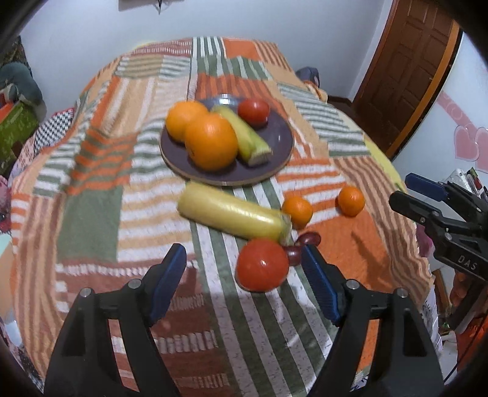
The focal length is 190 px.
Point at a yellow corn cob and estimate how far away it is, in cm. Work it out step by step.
Pixel: (204, 204)
Edges: (180, 196), (290, 234)
Span in the image = √((290 - 180)² + (234 - 196)²) = 116 px
Physical span ≈ 10.8 cm
Depth = focal length · physical span / span in the image = 190 · 10.8 / 116 = 17.7 cm
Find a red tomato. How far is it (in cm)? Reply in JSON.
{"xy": [261, 269], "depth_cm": 13.4}
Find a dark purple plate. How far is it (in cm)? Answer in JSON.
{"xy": [278, 135], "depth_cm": 27.0}
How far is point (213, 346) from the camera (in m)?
0.114
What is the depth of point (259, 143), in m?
0.220
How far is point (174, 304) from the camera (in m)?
0.136
